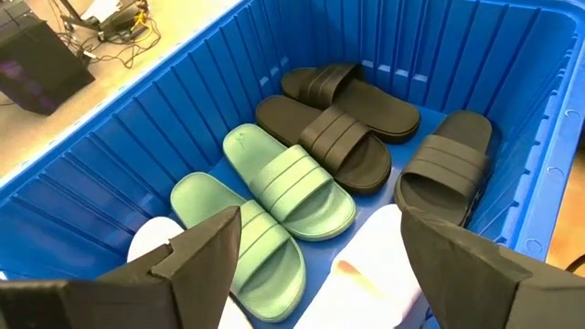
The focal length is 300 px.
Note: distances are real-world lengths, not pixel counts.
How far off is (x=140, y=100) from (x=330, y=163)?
0.262 meters

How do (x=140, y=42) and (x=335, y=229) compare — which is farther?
(x=140, y=42)

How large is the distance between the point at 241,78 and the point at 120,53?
2.560 metres

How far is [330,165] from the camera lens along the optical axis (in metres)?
0.425

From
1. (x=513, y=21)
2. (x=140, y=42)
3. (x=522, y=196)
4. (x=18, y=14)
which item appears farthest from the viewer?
(x=140, y=42)

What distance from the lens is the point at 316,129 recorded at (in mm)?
442

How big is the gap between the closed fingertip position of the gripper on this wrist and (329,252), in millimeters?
301

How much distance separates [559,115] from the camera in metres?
0.237

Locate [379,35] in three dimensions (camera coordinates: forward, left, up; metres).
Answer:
(0.470, -0.135, 0.211)

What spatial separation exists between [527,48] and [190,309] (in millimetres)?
458

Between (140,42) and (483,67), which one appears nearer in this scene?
(483,67)

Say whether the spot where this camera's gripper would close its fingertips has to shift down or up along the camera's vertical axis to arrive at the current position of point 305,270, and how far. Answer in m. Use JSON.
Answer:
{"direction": "down", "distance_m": 0.115}

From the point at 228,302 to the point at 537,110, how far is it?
1.310 ft

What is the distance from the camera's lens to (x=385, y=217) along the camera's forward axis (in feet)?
1.205

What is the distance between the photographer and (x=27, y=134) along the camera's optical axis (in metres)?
2.074

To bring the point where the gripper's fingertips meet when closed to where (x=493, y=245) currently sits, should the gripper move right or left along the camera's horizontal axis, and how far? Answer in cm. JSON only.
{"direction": "right", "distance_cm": 4.0}

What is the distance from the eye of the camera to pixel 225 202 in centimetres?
44.5

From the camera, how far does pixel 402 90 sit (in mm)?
519

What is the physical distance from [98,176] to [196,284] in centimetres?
36.8

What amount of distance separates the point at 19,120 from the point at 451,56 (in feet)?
9.470

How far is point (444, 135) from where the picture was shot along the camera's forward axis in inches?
17.13

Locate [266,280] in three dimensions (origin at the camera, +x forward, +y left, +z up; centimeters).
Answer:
(36.4, 3.5, -13.9)

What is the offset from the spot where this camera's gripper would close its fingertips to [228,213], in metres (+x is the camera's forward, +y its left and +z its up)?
(-0.012, 0.032, 0.004)

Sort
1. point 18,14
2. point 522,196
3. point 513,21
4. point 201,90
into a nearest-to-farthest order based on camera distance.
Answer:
point 522,196 → point 513,21 → point 201,90 → point 18,14

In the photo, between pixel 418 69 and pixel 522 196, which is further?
pixel 418 69

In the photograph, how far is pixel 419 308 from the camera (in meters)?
0.327

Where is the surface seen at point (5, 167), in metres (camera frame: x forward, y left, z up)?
(1.921, 1.895, -0.003)
